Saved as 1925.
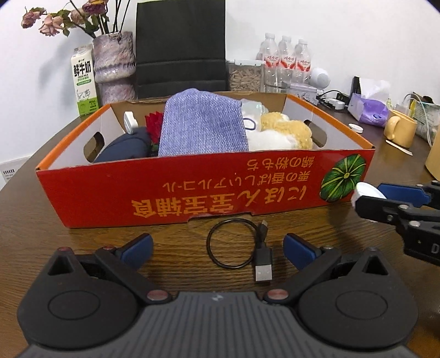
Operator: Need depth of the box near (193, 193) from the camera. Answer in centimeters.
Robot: 15.6 cm.
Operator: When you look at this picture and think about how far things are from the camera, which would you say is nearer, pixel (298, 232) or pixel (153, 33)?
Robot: Pixel (298, 232).
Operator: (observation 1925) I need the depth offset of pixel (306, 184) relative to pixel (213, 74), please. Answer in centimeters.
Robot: -33.8 cm.
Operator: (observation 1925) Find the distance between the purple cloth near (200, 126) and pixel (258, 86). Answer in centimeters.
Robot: 44.4 cm.
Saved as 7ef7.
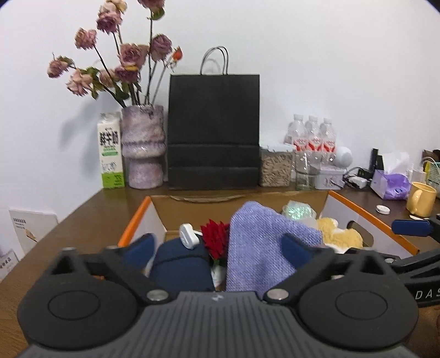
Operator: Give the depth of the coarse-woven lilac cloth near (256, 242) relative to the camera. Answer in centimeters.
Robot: 19.3 cm.
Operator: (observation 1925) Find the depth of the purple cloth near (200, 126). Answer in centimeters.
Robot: 19.3 cm.
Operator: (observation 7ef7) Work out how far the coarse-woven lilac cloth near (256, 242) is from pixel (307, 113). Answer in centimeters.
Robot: 59.9 cm.
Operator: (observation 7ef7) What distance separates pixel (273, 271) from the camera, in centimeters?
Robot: 17.4 cm.
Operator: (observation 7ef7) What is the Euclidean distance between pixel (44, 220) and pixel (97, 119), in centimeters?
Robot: 56.1 cm.
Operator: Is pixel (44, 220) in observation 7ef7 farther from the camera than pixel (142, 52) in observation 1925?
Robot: Yes.
